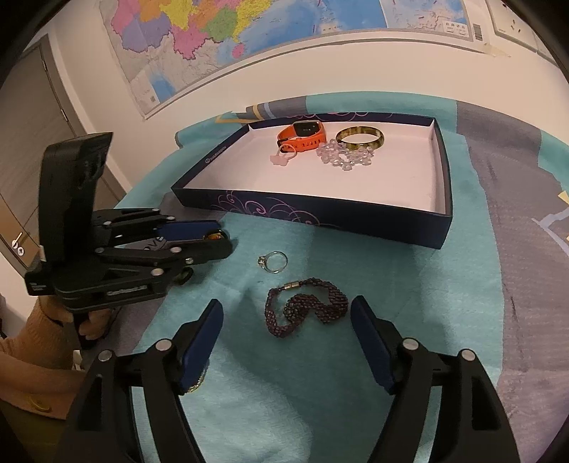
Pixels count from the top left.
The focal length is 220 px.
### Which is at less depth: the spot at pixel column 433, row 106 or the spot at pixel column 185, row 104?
spot at pixel column 433, row 106

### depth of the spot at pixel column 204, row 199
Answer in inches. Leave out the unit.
8.9

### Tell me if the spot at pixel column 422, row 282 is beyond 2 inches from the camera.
yes

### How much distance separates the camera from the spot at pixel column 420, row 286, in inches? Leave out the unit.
4.5

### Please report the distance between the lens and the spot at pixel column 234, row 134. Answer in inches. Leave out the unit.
12.6

